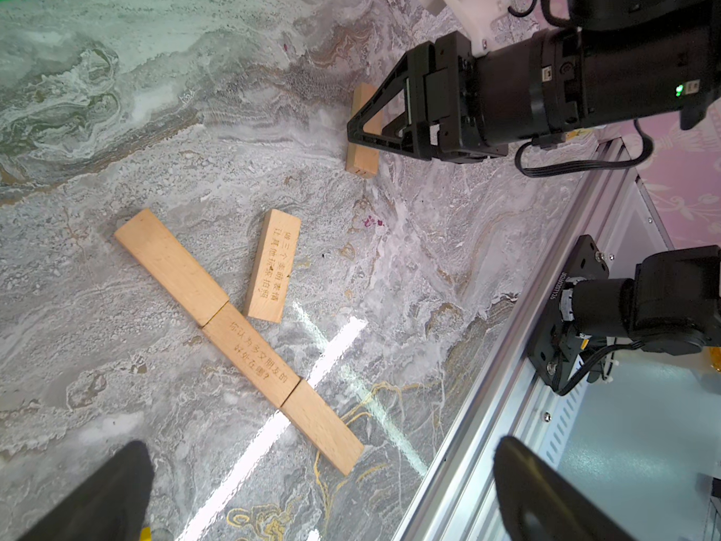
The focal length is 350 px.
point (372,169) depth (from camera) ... 306 mm
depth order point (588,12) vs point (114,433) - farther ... point (114,433)
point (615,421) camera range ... 519 mm
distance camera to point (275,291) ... 248 mm
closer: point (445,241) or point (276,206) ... point (276,206)
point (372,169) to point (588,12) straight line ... 168 mm
